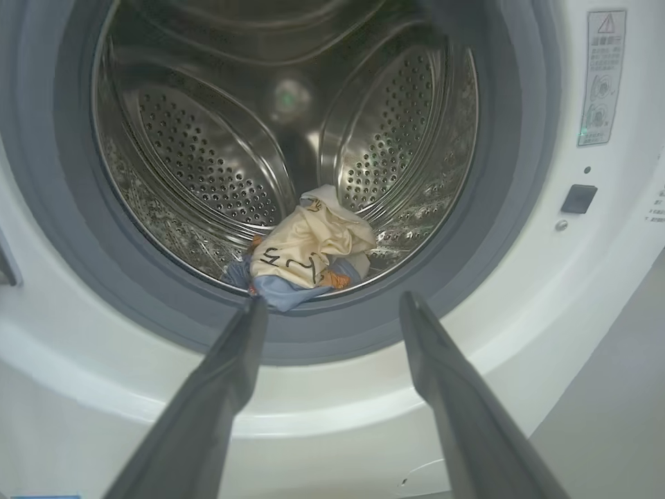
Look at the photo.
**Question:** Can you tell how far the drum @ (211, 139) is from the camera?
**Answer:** 526mm.

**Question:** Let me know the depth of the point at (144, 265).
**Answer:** 262mm.

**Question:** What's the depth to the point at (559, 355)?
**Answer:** 312mm.

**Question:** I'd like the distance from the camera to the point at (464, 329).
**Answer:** 301mm.

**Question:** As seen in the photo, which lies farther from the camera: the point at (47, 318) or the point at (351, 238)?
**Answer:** The point at (351, 238).

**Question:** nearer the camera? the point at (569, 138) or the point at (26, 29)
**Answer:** The point at (26, 29).

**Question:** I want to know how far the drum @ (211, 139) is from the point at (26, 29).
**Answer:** 378mm.

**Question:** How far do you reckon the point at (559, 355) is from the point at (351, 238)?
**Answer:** 242mm.

